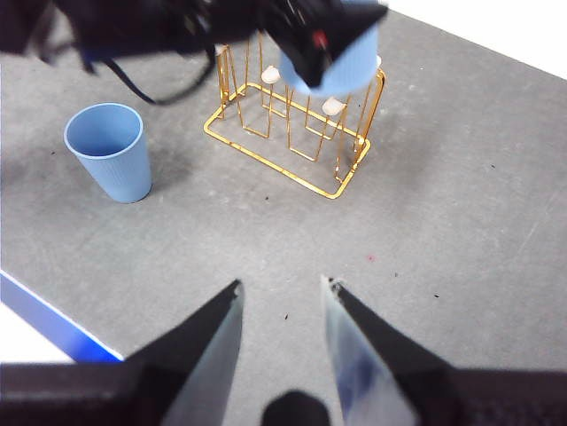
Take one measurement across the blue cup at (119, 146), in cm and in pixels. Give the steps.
Actual size ≈ 7.7 cm
Endpoints: (90, 172), (142, 128)
Size in the image = sqrt((142 - 90)^2 + (172 - 128)^2) = 68 px
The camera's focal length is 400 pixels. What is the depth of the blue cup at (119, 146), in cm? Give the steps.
Depth = focal length * actual size / size in the image = 400 * 7.7 / 68 = 45.3 cm
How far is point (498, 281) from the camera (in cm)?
50.2
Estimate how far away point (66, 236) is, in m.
0.485
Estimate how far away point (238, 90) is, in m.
0.635
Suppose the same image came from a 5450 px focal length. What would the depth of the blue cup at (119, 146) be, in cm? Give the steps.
Depth = focal length * actual size / size in the image = 5450 * 7.7 / 68 = 617.1 cm
